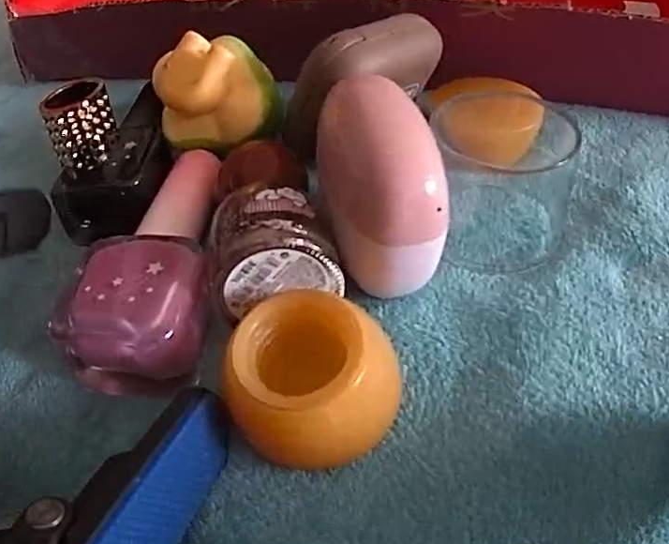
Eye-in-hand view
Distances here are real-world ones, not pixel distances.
Q1. How far would I have to move to get from the spot at (61,221) to the spot at (477,534) in a straight line?
A1. 0.14 meters

Q2. is the spot at (632,67) closer than 0.39 meters to the camera
Write 1 for yes and 0 for no.
A2. 1

Q3. distance camera the spot at (37,312)
A3. 0.15 meters

Q4. What's the camera depth reading for the spot at (521,200)?
A4. 0.16 meters

Q5. How far does the camera sit from the spot at (463,118)?
A5. 0.17 meters

Q6. Tell me the distance from the viewpoint to the spot at (61,221).
A6. 0.16 meters

Q7. Tell me how far into the scene the spot at (477,534) sits, measured from the camera.
A7. 0.10 meters

Q8. Please tell me the depth of the spot at (410,186) as seen from the camera.
A8. 0.12 meters

